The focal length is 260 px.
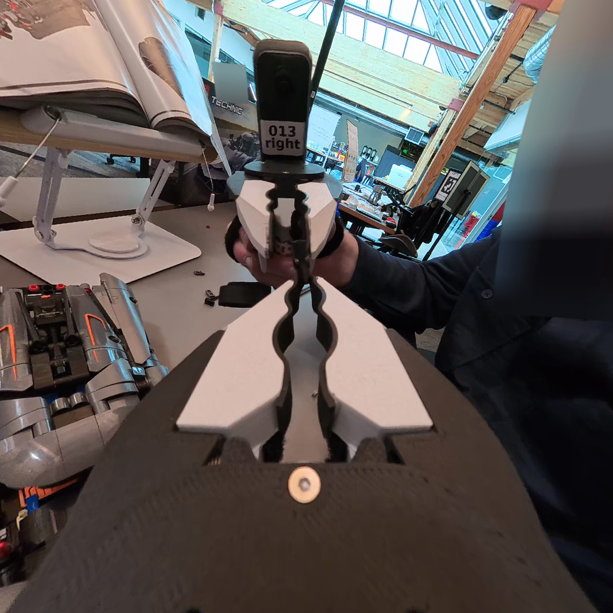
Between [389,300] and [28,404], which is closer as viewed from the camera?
[28,404]

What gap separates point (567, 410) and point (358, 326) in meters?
0.310

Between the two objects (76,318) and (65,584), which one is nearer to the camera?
(65,584)

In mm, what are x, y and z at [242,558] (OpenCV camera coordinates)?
(-10, 40, 41)

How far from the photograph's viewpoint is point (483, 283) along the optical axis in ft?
1.233

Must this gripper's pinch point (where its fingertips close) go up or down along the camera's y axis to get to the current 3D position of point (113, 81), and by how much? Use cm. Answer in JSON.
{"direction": "up", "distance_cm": 19.1}

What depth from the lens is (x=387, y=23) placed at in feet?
16.327

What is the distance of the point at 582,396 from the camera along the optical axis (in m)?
0.255

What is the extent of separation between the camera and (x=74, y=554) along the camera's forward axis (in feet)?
0.144

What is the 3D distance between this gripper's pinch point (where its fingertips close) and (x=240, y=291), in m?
0.124

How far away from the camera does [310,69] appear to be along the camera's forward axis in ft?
0.644

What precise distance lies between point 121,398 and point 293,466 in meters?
0.161

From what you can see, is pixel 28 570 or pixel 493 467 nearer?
pixel 493 467

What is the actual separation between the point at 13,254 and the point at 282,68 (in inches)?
14.72

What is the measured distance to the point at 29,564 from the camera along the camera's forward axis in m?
0.113

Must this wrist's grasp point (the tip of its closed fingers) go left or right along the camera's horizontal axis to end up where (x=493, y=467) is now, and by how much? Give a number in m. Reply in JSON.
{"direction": "right", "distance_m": 0.040}

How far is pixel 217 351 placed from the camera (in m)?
0.085

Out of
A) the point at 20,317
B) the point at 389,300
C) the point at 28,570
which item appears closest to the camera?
the point at 28,570

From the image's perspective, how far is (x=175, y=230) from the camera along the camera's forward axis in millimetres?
519

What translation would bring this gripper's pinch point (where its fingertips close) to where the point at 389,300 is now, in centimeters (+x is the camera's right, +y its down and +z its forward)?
(14.2, 0.5, 28.8)

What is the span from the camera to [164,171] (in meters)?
0.395

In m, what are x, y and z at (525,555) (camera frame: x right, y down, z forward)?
(0.037, 0.042, 0.044)

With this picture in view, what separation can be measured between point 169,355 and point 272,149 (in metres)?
0.237

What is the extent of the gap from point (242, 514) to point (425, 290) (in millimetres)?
466

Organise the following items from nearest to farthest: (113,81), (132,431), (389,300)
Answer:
(132,431) → (113,81) → (389,300)

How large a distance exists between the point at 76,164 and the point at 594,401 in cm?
345.7

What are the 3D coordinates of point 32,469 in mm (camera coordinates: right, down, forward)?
(-131, 78, 123)
